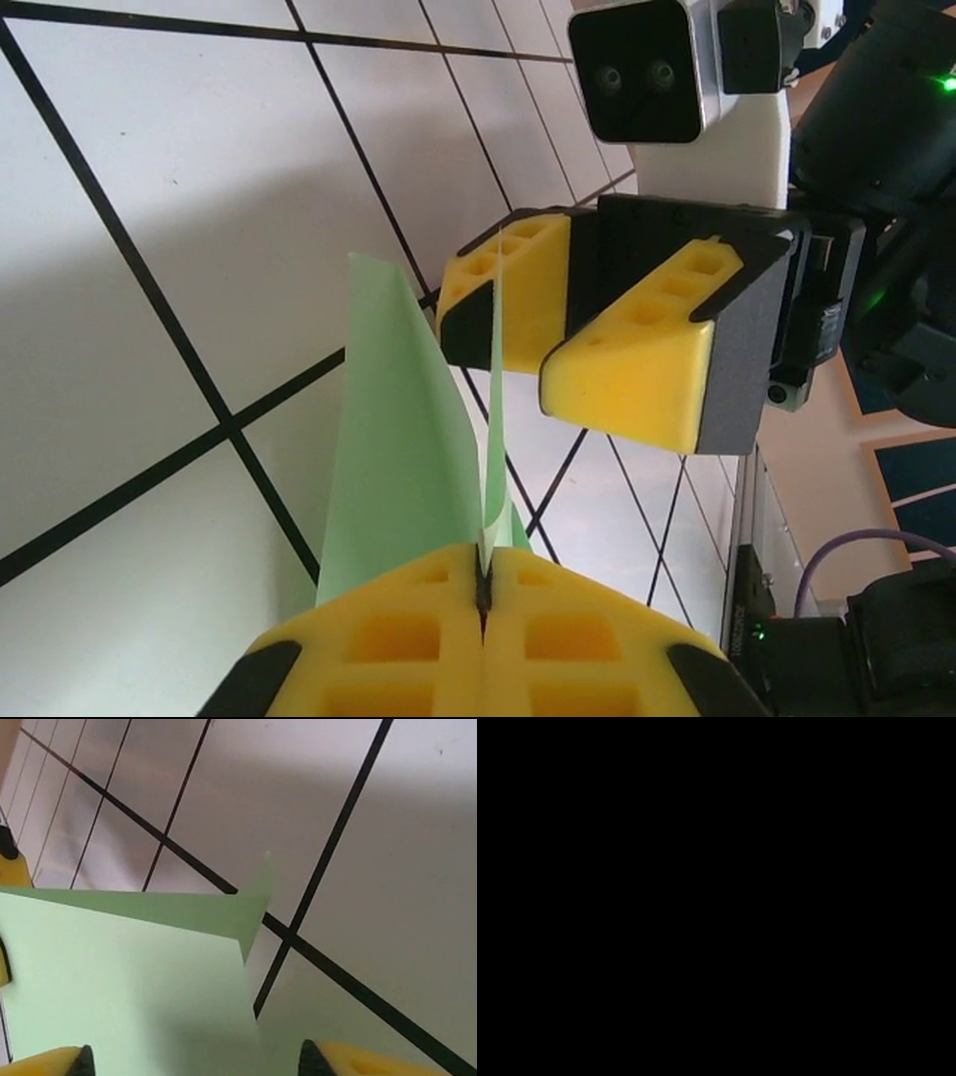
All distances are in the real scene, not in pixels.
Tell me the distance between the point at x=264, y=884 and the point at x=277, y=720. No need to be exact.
6 centimetres.
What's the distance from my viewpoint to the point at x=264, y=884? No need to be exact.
17 centimetres.
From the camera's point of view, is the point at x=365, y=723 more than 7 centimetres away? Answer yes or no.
Yes.
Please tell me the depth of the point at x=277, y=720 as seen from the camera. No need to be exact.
18 centimetres.
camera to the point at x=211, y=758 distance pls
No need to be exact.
21 centimetres.
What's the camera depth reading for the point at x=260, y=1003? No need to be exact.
16 centimetres.
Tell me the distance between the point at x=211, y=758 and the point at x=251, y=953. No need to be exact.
9 centimetres.
